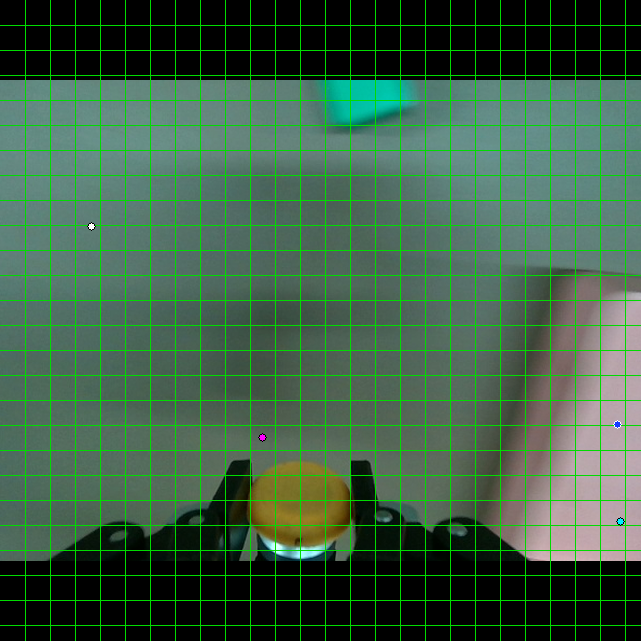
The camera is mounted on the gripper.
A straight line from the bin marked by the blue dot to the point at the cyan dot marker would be 107 mm long.
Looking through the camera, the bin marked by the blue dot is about 350 mm away.
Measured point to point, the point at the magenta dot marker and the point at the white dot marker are 266 mm apart.
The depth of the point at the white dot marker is 398 mm.
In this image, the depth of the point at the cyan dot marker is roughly 379 mm.
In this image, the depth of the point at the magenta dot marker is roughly 438 mm.
